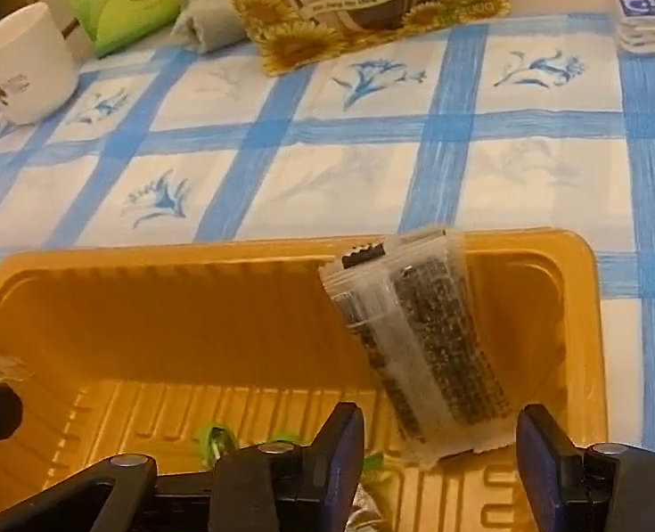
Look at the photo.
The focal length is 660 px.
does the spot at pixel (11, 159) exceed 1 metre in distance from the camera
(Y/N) N
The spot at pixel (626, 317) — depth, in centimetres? Approximately 26.6 centimetres
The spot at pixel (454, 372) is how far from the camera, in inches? Approximately 8.9 inches
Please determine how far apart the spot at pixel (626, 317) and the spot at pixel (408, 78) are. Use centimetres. Approximately 23.2 centimetres
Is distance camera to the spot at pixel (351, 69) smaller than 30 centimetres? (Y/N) N
